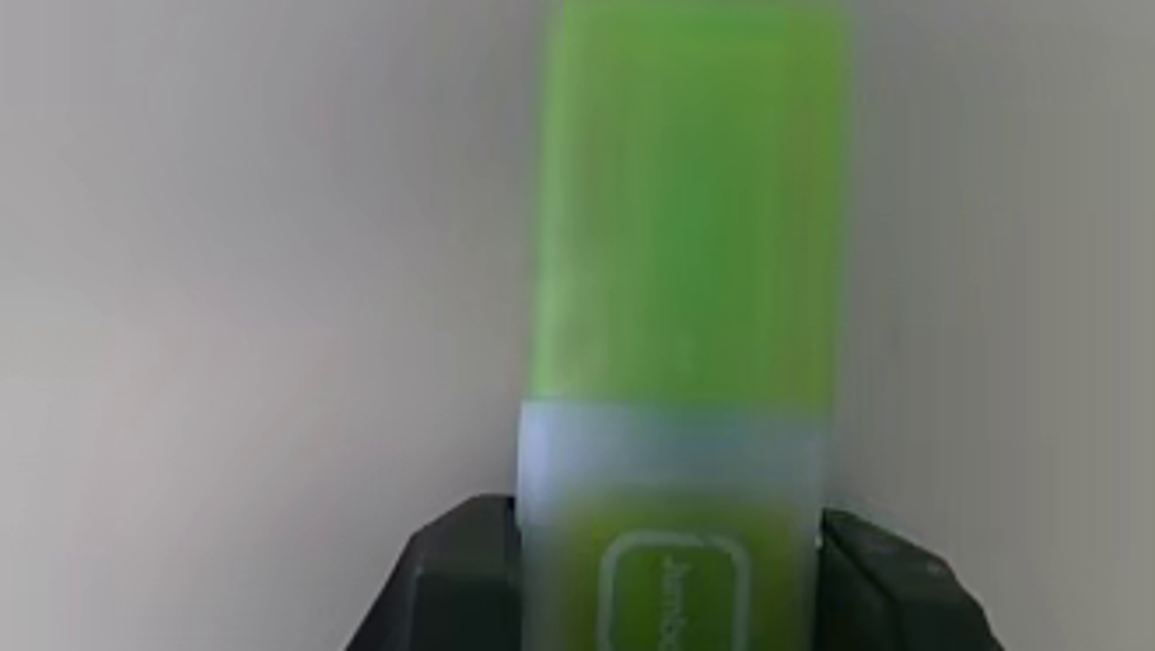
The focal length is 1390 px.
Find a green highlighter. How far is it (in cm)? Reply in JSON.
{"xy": [691, 131], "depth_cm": 10.6}
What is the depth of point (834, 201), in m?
0.107
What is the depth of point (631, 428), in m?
0.107
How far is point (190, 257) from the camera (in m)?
0.125
